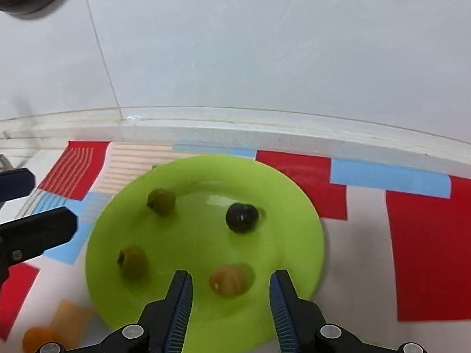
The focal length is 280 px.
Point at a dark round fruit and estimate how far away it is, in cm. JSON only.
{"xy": [243, 216], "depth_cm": 24.4}
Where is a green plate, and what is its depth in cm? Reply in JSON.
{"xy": [192, 239], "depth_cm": 26.0}
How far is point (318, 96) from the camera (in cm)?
27.1
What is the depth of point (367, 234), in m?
0.25
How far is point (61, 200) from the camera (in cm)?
31.5
